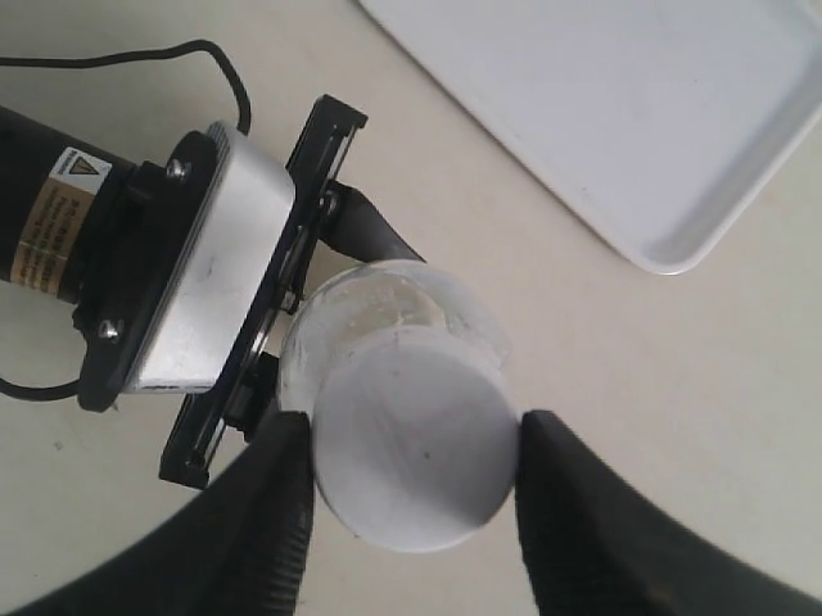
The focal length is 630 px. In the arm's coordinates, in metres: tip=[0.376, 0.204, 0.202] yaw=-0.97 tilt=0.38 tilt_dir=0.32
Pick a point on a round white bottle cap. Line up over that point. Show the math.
Round white bottle cap: pixel (418, 420)
Going straight down, the gripper lands at: (417, 461)
Offset right in the image ~ 0.000 m
Offset up in the image ~ 0.007 m
Image right, in the arm's axes = (cos(yaw), sin(yaw)) = (cos(-0.97), sin(-0.97)) = (0.565, -0.825)
Image up, in the arm's axes = (-sin(yaw), cos(yaw)) = (0.825, 0.565)
Move = offset right * image right + offset up * image up = 0.000 * (0.565, -0.825) + 0.007 * (0.825, 0.565) = (0.006, 0.004) m
New position = tip + move = (0.376, 0.204) + (0.006, 0.004) = (0.382, 0.208) m
Distance to move = sqrt(0.006**2 + 0.004**2) = 0.007 m
Lined up already (within 0.02 m)? 0.007 < 0.02, so yes
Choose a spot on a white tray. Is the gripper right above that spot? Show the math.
White tray: pixel (655, 112)
Going straight down, the gripper lands at: (417, 461)
Offset right in the image ~ 0.173 m
Offset up in the image ~ 0.139 m
Image right, in the arm's axes = (cos(yaw), sin(yaw)) = (cos(-0.97), sin(-0.97)) = (0.565, -0.825)
Image up, in the arm's axes = (-sin(yaw), cos(yaw)) = (0.825, 0.565)
Move = offset right * image right + offset up * image up = 0.173 * (0.565, -0.825) + 0.139 * (0.825, 0.565) = (0.212, -0.064) m
New position = tip + move = (0.376, 0.204) + (0.212, -0.064) = (0.588, 0.140) m
Distance to move = sqrt(0.212**2 + (-0.064)**2) = 0.221 m
Lined up (within 0.02 m)? 0.221 >= 0.02, so no
